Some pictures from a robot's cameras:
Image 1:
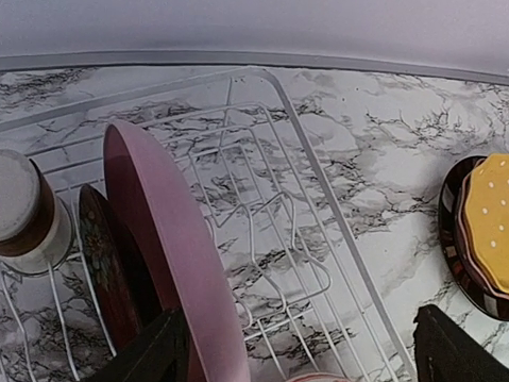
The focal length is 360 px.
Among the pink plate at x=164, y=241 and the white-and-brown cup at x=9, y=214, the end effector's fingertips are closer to the pink plate.
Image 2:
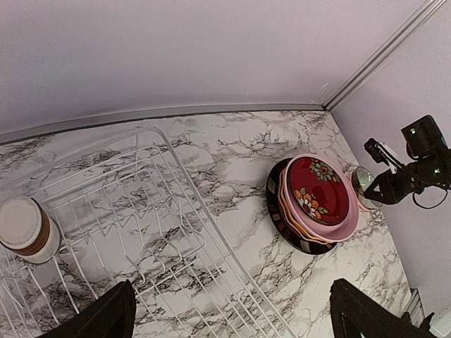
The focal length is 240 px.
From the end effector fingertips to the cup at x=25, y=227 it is 10 inches.
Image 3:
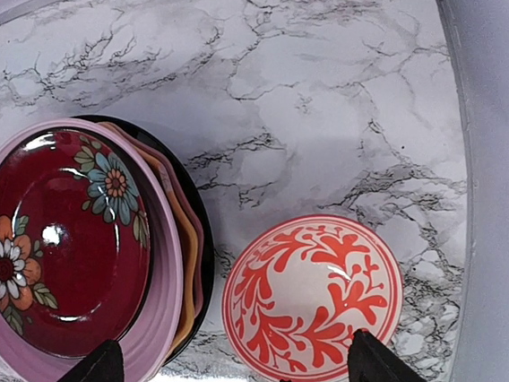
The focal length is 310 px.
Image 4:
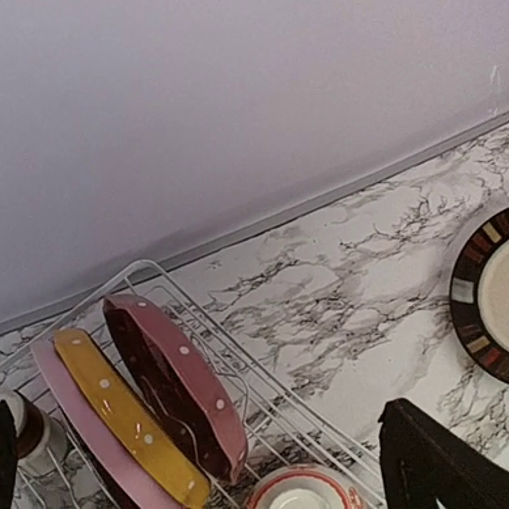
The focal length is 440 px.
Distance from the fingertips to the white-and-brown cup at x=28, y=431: 14 inches.
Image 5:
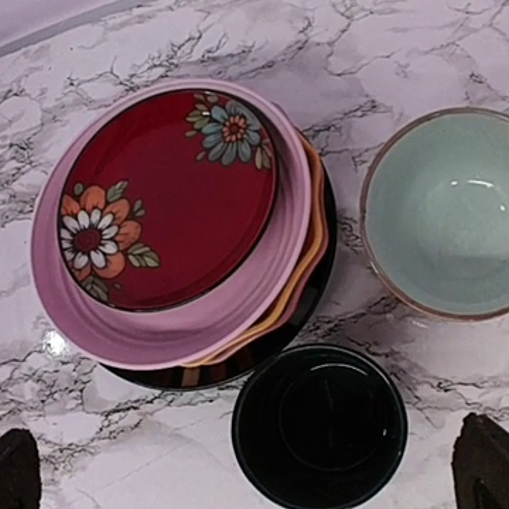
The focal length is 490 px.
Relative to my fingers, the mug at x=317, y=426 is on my right.
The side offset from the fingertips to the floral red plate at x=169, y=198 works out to 2 inches to the left.
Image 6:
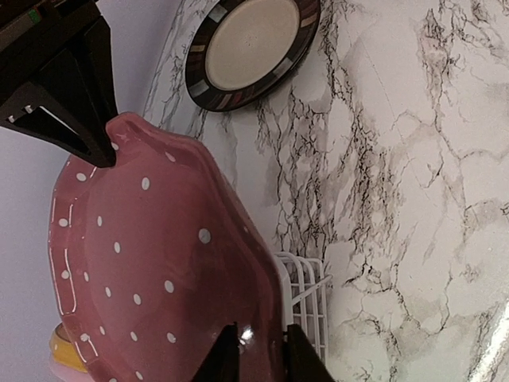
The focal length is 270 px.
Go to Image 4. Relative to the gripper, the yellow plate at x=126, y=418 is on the left.
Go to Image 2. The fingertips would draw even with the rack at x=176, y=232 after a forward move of 10 inches.
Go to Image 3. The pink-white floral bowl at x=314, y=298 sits 5 inches from the gripper's fingertips.
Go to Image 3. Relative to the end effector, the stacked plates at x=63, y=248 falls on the left.
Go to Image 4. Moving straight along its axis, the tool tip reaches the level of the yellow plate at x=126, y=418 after 5 inches.
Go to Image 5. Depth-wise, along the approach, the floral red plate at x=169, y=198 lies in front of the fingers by 9 inches.
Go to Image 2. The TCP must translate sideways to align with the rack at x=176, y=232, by 4 inches to the left.
